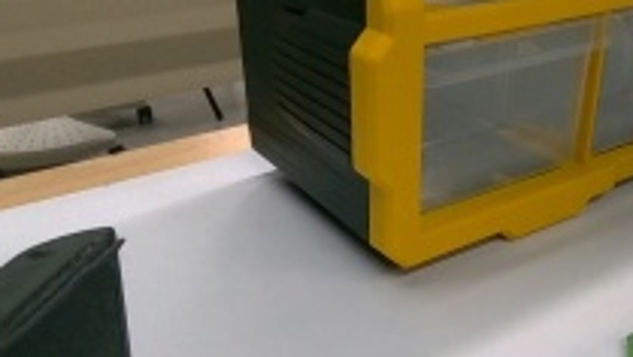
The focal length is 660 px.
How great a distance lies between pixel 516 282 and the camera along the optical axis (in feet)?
0.98

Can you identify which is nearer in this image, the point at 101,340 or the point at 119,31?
the point at 101,340

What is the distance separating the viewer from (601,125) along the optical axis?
35.8 cm

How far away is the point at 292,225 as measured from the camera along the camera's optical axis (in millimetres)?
357

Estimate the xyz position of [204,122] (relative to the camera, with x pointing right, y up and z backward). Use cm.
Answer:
(-34.9, 17.4, -211.9)

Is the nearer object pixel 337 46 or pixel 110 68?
pixel 337 46

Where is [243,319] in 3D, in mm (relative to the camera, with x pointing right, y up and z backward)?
(-31, -61, -284)

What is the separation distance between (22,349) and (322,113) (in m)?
0.25

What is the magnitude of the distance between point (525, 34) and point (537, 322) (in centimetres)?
12.6

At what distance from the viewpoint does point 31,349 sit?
70 mm

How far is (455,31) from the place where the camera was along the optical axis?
269mm

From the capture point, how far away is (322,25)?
0.953 feet

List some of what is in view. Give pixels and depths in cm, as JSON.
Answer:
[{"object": "organiser", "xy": [567, 31], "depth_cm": 30.1}]

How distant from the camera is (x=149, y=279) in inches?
12.42

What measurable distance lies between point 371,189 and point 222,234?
0.330 feet

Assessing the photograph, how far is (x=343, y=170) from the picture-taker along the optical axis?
305mm

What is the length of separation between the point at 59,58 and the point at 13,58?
3.44 inches

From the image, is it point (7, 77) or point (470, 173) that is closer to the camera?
point (470, 173)
